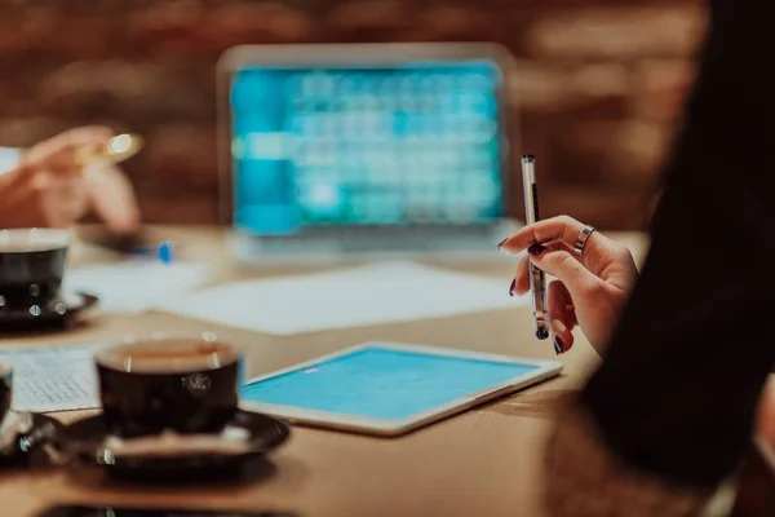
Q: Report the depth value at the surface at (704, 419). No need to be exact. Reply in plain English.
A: The camera sees the surface at (704, 419) at a depth of 0.87 metres.
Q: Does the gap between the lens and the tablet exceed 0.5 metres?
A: yep
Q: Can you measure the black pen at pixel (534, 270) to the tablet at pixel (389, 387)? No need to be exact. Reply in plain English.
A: Straight-line distance, the black pen at pixel (534, 270) to the tablet at pixel (389, 387): 0.16 metres.
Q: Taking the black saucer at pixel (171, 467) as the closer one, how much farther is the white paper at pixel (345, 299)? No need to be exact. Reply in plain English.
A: The additional distance from the camera to the white paper at pixel (345, 299), beyond the black saucer at pixel (171, 467), is 0.55 metres.
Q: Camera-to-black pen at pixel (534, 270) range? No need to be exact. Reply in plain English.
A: The black pen at pixel (534, 270) has a depth from the camera of 1.24 metres.
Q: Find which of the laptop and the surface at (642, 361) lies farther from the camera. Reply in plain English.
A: Of the pair the laptop and the surface at (642, 361), the one farther out is the laptop.
